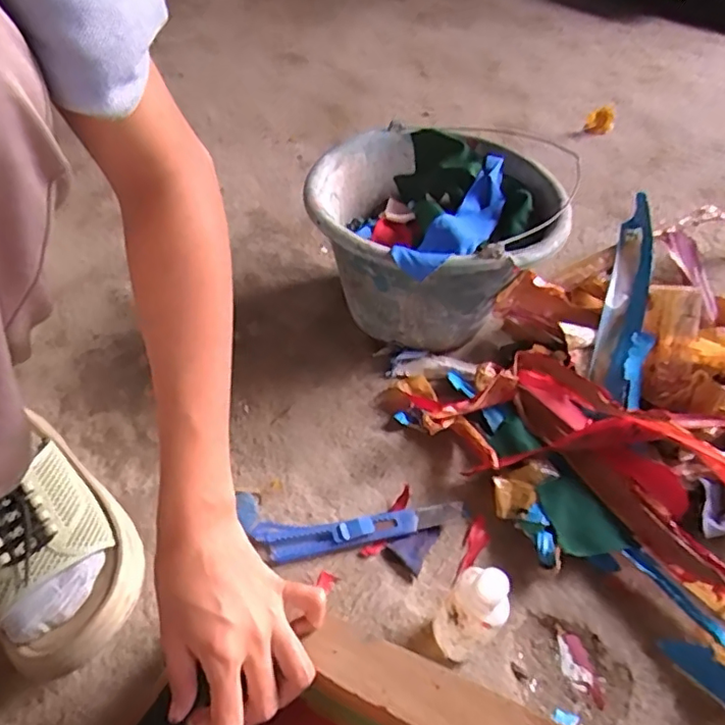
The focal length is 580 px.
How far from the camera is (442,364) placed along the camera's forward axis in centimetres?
61.4

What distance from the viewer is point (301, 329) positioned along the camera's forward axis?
2.170 ft

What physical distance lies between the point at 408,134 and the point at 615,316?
11.79 inches

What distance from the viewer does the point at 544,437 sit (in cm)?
54.1

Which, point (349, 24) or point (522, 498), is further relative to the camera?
point (349, 24)

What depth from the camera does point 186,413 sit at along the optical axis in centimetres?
34.1

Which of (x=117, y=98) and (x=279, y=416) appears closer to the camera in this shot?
(x=117, y=98)

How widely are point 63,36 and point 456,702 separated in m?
0.37

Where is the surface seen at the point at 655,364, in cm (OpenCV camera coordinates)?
(28.7, 0.2, 56.7)

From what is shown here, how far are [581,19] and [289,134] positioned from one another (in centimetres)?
96.8

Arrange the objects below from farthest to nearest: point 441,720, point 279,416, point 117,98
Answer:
point 279,416 > point 441,720 > point 117,98

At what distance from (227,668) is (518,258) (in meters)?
0.38

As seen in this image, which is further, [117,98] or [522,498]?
[522,498]

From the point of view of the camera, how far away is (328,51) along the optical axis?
1.10 meters

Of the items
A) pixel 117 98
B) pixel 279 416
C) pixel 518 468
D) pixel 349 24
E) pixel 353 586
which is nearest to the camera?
pixel 117 98

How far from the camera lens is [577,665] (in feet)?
1.45

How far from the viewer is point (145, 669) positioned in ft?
1.34

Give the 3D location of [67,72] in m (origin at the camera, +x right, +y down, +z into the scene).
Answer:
(-0.121, -0.119, 0.235)

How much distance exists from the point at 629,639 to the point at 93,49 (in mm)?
513

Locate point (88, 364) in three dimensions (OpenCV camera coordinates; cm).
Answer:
(-28.0, 0.2, 58.7)

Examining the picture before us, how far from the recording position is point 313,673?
344 mm

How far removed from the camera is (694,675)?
0.43m

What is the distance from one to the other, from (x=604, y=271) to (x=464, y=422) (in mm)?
268
